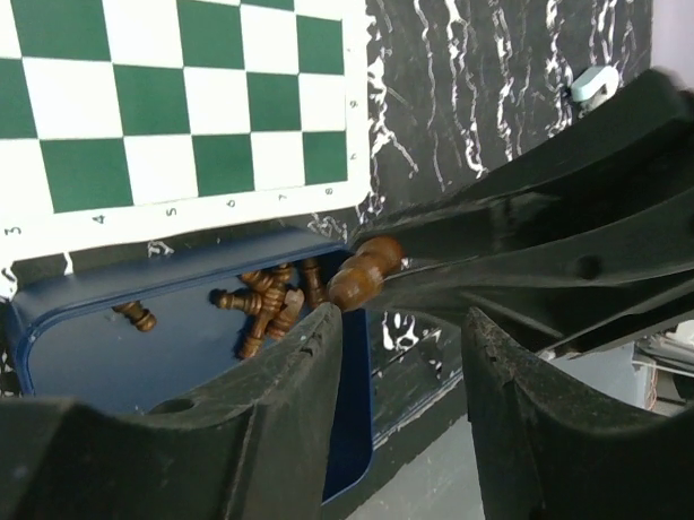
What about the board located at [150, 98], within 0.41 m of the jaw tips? yes
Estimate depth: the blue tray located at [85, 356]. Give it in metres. It's roughly 0.268 m from the lens.
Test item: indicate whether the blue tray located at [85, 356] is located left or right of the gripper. Hmm, left.
